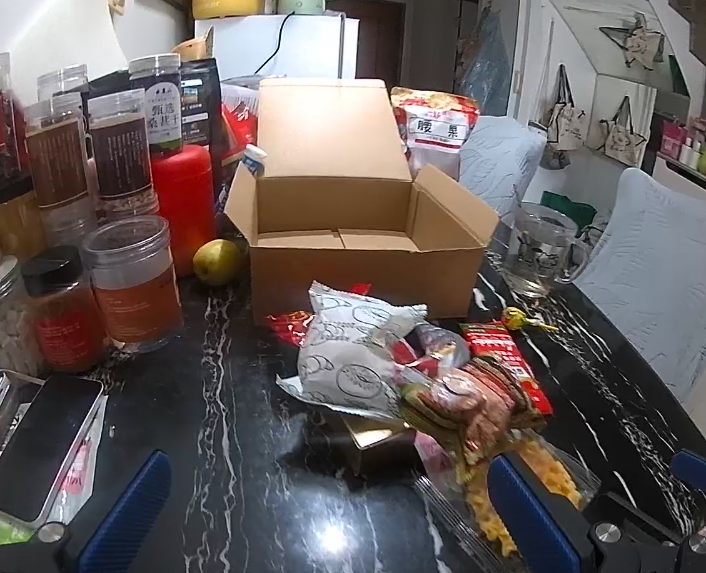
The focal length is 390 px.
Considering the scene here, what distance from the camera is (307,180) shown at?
1.784ft

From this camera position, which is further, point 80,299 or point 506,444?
point 80,299

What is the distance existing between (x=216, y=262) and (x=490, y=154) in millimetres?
778

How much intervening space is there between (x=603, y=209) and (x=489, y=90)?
98.6 centimetres

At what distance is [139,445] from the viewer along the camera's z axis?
0.768ft

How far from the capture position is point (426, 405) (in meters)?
0.222

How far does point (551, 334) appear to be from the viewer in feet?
1.352

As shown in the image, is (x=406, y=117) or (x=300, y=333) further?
(x=406, y=117)

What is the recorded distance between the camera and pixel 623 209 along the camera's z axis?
72.8 centimetres

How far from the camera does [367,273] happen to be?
364 mm

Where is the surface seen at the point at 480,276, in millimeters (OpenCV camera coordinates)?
(177, -17, 516)

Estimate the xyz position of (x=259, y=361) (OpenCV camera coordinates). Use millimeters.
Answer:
(-83, 66, 331)

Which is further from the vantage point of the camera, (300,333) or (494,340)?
(494,340)

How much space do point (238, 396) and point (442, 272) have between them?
227 millimetres

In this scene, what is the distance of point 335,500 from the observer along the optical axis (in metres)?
0.222

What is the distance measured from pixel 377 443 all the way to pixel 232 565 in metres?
0.119

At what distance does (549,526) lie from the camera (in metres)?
0.067

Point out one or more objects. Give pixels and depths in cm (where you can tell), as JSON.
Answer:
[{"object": "phone", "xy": [40, 448], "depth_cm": 20.0}, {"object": "cashew bag", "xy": [434, 129], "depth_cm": 66.5}, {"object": "white wrapped bun", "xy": [359, 354], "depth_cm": 23.5}, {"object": "glass mug", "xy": [540, 254]}]
